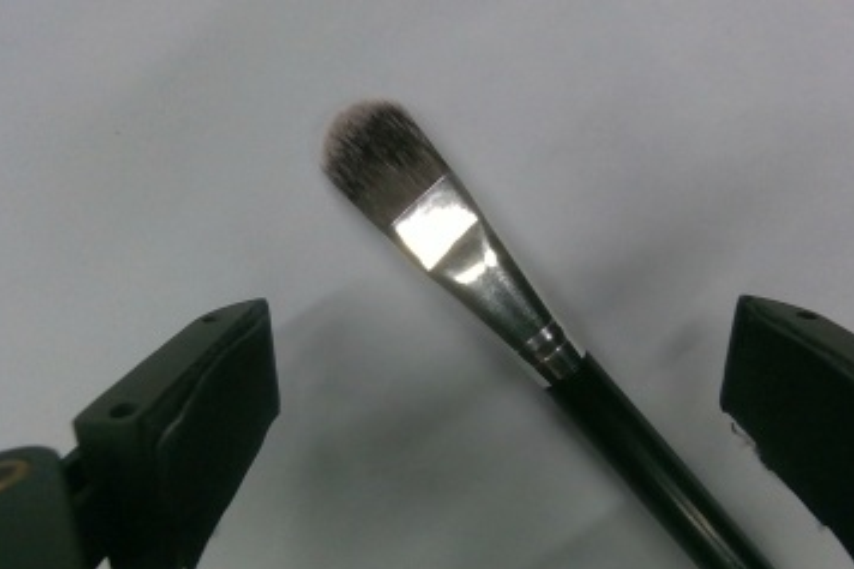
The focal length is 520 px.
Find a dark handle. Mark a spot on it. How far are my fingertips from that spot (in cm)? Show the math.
Where the fingertips would meet: at (493, 323), depth ≈ 11.4 cm
Dark handle: at (620, 430), depth ≈ 10.5 cm
Ahead = object depth − fingertip depth = 10.5 − 11.4 = -0.9 cm
Right of the fingertips ≈ 2.5 cm
Down from the fingertips ≈ 2.1 cm
Total distance = √(ahead² + right² + down²) = √((-0.9)² + 2.5² + 2.1²) = 3.4 cm
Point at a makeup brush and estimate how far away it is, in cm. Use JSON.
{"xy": [387, 169], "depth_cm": 10.8}
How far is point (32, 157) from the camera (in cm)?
11.4
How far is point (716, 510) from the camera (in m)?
0.106
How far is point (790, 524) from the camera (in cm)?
11.3
